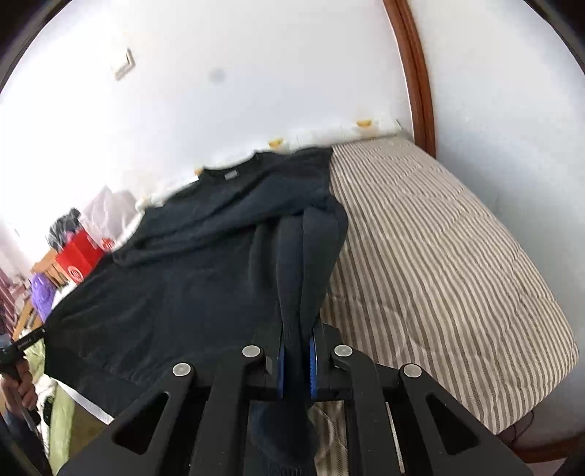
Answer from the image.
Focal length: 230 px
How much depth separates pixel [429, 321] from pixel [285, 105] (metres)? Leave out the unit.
0.317

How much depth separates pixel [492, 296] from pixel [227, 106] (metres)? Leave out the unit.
0.321

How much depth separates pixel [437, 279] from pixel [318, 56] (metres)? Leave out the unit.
0.199

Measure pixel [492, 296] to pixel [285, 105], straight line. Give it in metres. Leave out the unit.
0.598

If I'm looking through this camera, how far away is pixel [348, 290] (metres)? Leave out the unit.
0.245

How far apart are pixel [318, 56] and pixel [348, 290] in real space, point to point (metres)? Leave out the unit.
0.569

